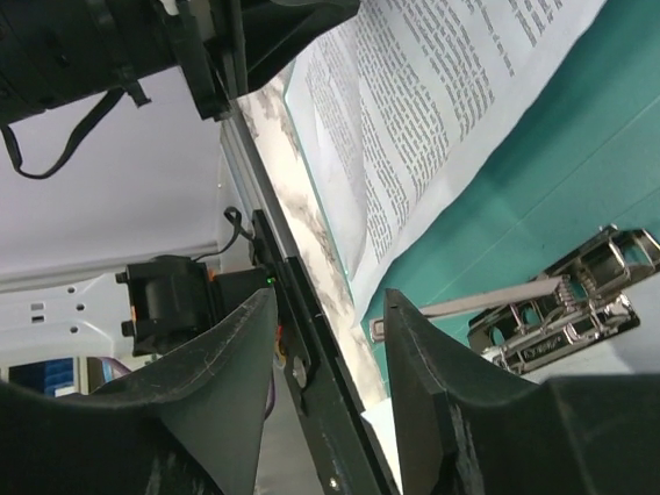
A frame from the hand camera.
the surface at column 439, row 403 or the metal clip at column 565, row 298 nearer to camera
The surface at column 439, row 403.
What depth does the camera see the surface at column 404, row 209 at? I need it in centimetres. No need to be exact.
24 cm from the camera.
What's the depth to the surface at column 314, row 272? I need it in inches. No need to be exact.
15 in, roughly.
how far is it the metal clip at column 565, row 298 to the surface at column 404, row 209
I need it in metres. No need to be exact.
My estimate is 0.11 m.
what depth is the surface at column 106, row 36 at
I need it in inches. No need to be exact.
Around 6 in.
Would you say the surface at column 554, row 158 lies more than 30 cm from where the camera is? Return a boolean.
false
